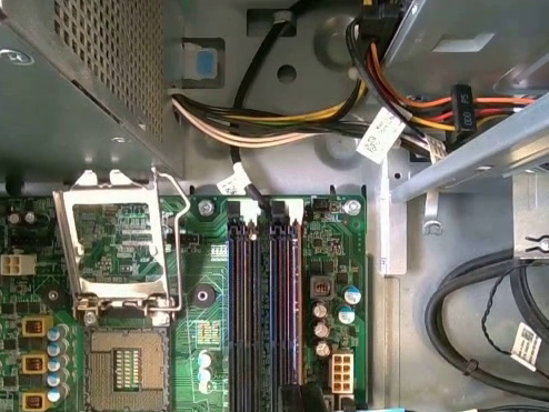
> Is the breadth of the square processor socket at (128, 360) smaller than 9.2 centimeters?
Yes
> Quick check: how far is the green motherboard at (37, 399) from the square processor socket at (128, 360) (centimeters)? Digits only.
4.6
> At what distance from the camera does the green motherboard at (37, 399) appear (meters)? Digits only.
0.210
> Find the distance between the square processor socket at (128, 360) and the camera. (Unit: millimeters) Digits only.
216
